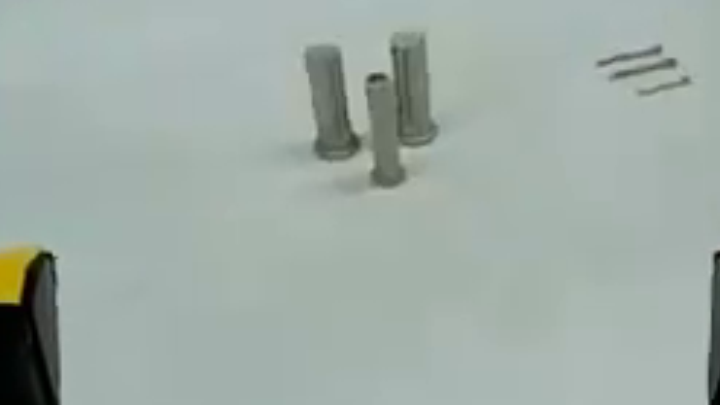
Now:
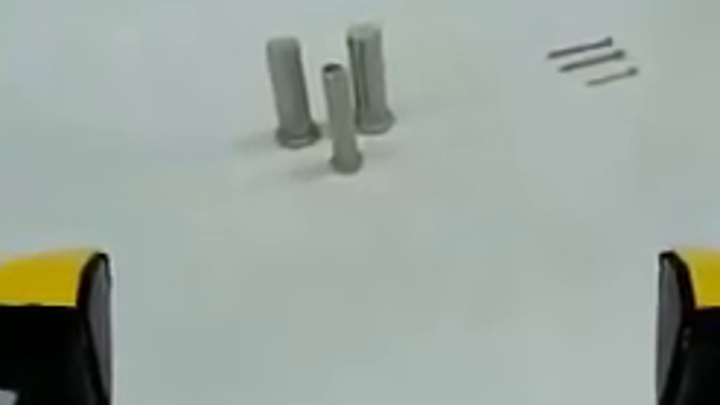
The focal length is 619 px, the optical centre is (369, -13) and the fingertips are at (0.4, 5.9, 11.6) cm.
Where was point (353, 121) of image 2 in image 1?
[395, 132]
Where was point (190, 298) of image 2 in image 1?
[220, 310]
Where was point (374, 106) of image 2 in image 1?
[417, 116]
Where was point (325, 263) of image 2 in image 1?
[364, 278]
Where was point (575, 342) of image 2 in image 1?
[621, 351]
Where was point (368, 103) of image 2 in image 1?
[411, 113]
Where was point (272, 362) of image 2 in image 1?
[306, 380]
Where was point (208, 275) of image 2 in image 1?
[240, 287]
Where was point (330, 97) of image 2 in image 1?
[374, 107]
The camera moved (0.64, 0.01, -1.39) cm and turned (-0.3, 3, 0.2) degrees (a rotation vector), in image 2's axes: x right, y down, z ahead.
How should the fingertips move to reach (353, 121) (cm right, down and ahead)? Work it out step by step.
In image 1: (395, 132)
Lens distortion: too large to triangulate
Depth by eye ≈ 32.7 cm
Right of the camera = (x - centre x) · depth / focal length = (353 - 369) · 32.7 / 619 = -0.8 cm
Down from the camera = (y - centre y) · depth / focal length = (121 - (-13)) · 32.7 / 619 = 7.1 cm
Offset = (right, down, depth) - fingertips = (-0.8, 7.1, 32.7) - (0.4, 5.9, 11.6) = (-1.2, 1.2, 21.1) cm
Would closing now pinch that exact spot? no
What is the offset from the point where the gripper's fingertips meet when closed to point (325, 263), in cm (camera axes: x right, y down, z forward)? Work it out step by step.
In image 1: (364, 278)
Lens distortion: too large to triangulate
Depth by eye ≈ 27.2 cm
Right of the camera ≈ -2.1 cm
Down from the camera ≈ 13.1 cm
Offset = (right, down, depth) - fingertips = (-2.1, 13.1, 27.2) - (0.4, 5.9, 11.6) = (-2.5, 7.2, 15.6) cm
Would closing now pinch that exact spot? no
